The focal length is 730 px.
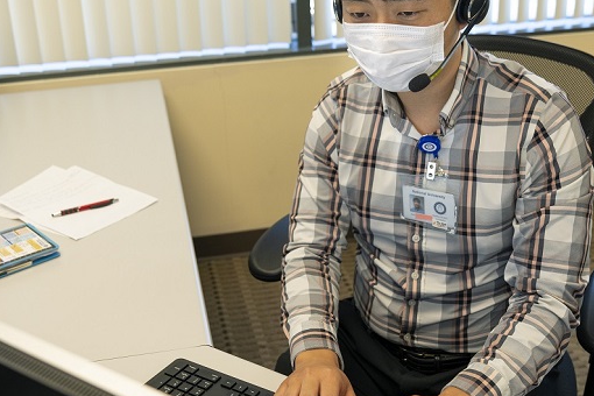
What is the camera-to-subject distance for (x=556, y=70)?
4.43 feet

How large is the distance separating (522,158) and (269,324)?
134cm

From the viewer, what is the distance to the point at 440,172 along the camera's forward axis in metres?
1.15

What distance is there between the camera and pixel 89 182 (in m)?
1.59

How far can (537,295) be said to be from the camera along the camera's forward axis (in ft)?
3.57

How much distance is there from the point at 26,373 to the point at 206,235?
225 cm

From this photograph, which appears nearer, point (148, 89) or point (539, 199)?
point (539, 199)

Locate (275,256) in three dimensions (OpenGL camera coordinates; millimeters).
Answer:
(-38, -102, -1282)

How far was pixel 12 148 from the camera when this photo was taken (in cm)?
181

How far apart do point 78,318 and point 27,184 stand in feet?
1.88

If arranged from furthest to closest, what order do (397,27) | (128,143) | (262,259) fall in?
(128,143) > (262,259) > (397,27)

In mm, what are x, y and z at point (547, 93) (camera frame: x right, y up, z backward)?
(381, 159, -1115)

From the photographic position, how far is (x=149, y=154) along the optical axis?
1749 millimetres

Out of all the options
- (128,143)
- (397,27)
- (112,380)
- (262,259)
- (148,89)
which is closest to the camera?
(112,380)

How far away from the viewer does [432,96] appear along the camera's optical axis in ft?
3.83

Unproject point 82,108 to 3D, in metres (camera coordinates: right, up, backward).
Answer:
(-0.62, 0.26, -2.08)

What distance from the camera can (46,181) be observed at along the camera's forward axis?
1604 millimetres

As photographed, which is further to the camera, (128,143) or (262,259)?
(128,143)

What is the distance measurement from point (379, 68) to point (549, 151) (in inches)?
10.9

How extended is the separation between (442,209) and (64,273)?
0.65 metres

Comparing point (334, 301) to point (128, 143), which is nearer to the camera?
point (334, 301)

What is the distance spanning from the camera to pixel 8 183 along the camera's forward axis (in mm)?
1609

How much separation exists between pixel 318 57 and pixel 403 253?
53.0 inches
